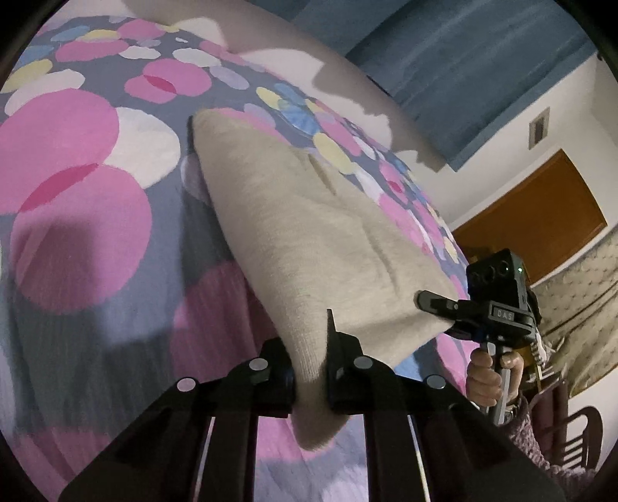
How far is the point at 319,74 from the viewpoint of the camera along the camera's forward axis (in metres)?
0.568

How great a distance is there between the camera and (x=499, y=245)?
5.578 ft

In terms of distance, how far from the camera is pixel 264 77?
1.439ft

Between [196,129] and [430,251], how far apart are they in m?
0.532

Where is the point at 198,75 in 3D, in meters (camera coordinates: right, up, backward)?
(-0.181, 0.294, -0.266)

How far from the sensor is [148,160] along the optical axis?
0.494ft

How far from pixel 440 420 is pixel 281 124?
1.360 ft

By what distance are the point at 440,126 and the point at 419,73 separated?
0.955 ft

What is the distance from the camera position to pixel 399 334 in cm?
15.5

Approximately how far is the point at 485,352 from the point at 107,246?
352mm

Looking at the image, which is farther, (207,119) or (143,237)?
(207,119)

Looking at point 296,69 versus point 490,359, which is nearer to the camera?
point 490,359

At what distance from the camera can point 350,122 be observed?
0.698m

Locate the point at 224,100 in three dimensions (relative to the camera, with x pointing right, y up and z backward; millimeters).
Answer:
(-128, 234, -279)

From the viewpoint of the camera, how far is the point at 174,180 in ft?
0.529

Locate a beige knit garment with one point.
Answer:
(301, 239)

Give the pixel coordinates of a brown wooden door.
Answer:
[541, 220]

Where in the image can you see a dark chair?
(572, 436)

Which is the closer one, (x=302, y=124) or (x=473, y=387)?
(x=473, y=387)

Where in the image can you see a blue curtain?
(464, 66)

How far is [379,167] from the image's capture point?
0.591 m
